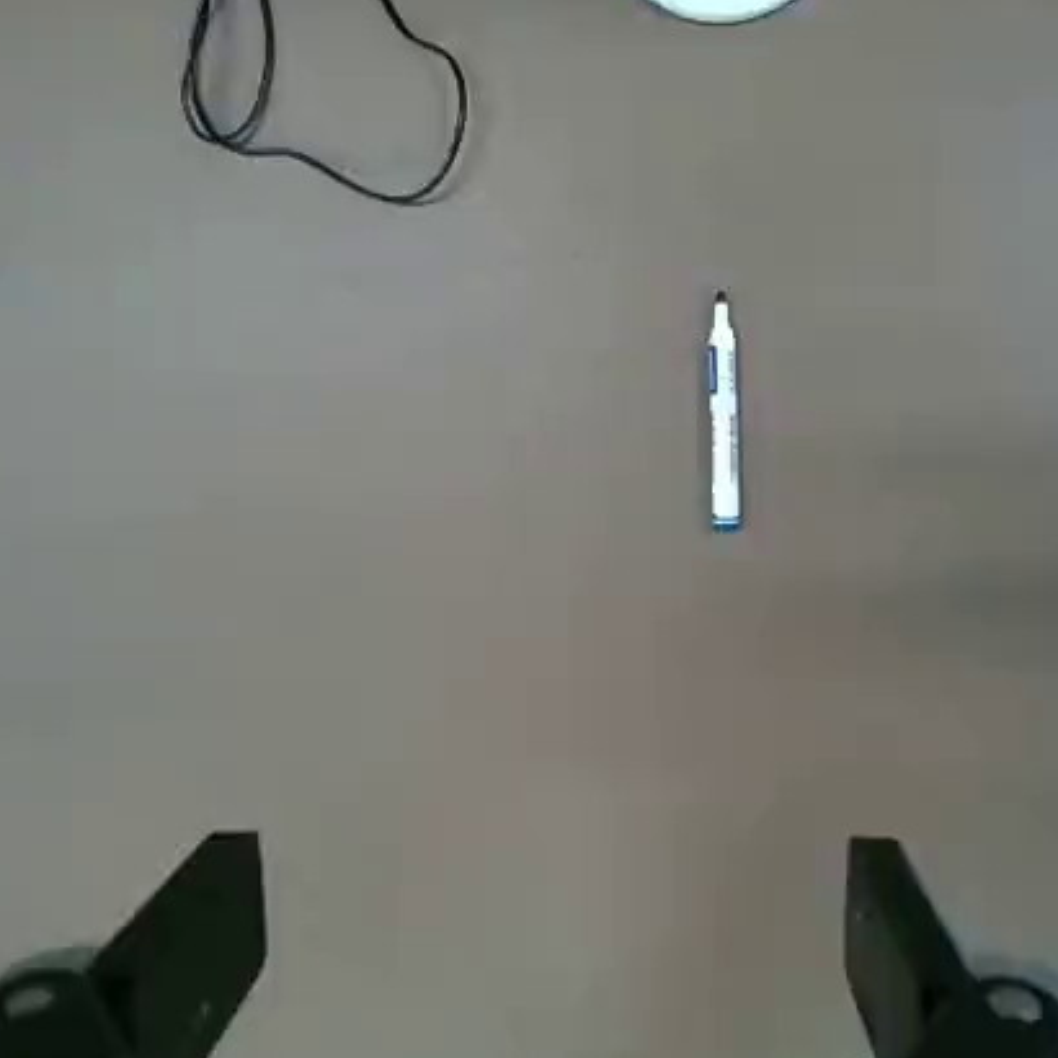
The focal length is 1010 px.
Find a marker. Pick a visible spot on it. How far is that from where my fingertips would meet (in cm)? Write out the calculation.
Where the fingertips would meet: at (560, 852), depth ≈ 15.6 cm
Marker: at (723, 416), depth ≈ 57.6 cm
Forward = object depth - fingertip depth = 57.6 - 15.6 = 42.0 cm
Right of the fingertips ≈ 7.2 cm
Down from the fingertips ≈ -11.5 cm
Distance = √(forward² + right² + down²) = √(42.0² + 7.2² + (-11.5)²) = 44.1 cm
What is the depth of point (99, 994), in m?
0.103
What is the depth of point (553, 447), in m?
0.592
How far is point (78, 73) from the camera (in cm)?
57.1
